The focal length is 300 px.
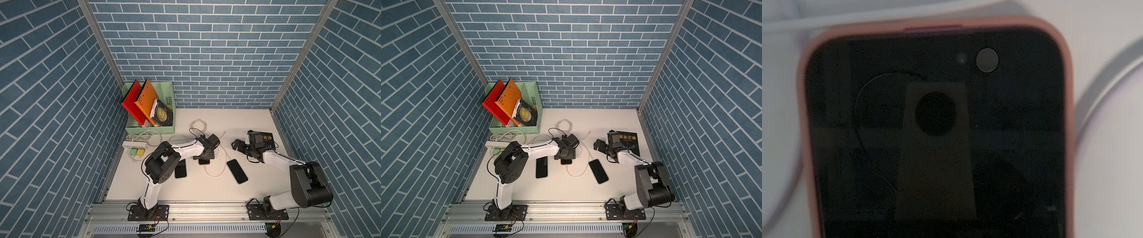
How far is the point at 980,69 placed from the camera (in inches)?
2.97

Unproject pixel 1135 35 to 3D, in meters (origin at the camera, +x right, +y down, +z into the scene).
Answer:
(0.053, -0.023, 0.089)

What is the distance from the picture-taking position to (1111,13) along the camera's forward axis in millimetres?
88

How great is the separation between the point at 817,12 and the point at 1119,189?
103 millimetres

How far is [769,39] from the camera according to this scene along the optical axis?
8.4 cm

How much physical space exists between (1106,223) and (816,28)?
0.103 meters

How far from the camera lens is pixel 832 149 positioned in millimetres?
75

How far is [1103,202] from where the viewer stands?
9.1 cm

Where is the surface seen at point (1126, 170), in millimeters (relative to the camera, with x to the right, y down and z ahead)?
(54, 15, 91)

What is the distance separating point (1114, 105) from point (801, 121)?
0.289ft

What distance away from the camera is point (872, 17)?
0.084m

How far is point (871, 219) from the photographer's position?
76 mm

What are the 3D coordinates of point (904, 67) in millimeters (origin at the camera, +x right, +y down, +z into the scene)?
(-12, -12, 75)

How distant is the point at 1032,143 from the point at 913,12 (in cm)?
4.7

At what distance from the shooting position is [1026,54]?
0.248 feet

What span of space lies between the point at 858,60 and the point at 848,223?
0.130ft

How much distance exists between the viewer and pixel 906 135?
75 millimetres
